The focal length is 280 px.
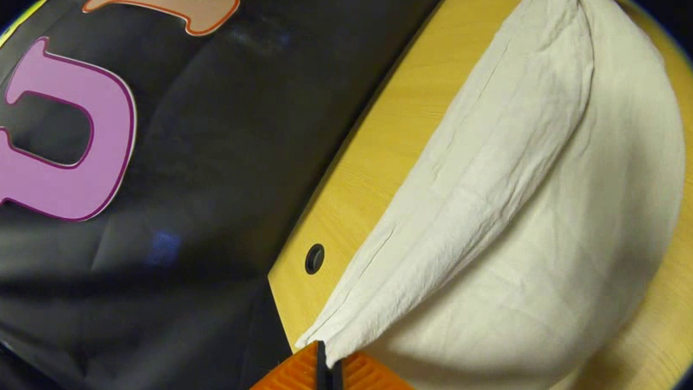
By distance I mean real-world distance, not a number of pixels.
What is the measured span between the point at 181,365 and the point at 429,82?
0.761 metres

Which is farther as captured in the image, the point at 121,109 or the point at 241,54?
the point at 241,54

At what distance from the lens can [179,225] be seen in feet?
1.284

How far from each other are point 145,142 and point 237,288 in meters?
0.359

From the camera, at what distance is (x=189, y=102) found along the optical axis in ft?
1.123

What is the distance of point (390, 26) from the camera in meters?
0.468

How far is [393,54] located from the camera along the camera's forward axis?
1.625ft

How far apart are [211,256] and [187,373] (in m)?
0.308

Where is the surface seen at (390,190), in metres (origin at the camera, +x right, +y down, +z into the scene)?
(0.060, -0.008, 0.371)

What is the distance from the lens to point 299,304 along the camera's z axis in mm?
418

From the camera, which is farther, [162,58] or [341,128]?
[341,128]

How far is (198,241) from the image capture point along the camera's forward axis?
41.9cm

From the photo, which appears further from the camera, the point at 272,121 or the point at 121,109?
the point at 272,121

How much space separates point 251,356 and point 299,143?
1.697 feet

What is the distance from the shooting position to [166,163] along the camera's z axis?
0.351 meters

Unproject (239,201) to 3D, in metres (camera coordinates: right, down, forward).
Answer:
(-0.181, 0.009, 0.442)

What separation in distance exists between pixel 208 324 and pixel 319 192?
374 millimetres

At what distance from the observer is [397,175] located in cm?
37.2

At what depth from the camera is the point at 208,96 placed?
14.03 inches

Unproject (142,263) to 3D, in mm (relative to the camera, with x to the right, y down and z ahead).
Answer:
(-351, 123, 361)

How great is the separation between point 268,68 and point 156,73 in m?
0.180
